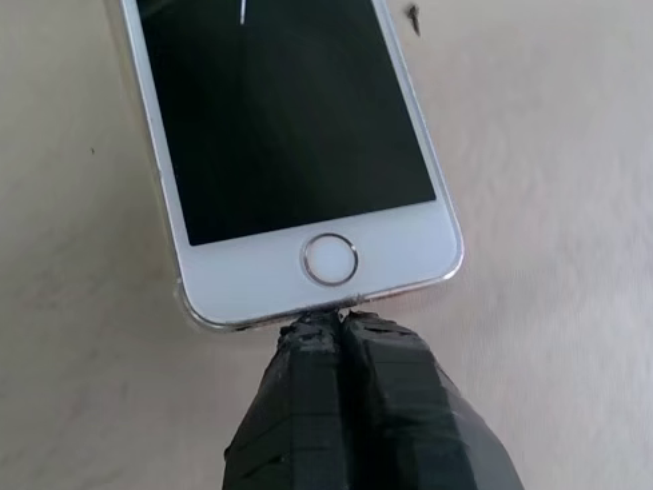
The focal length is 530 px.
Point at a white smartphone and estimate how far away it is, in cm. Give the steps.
Location: (306, 196)
Edges: (152, 156), (413, 94)
Apparent span = √((413 - 152)² + (156 - 94)²) = 268 px
Real span ≈ 6.0 cm
Depth = focal length × real span / apparent span = 530 × 6.0 / 268 = 11.9 cm
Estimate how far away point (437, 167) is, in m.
0.118
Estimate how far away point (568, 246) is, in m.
0.132
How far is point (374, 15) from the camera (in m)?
0.122
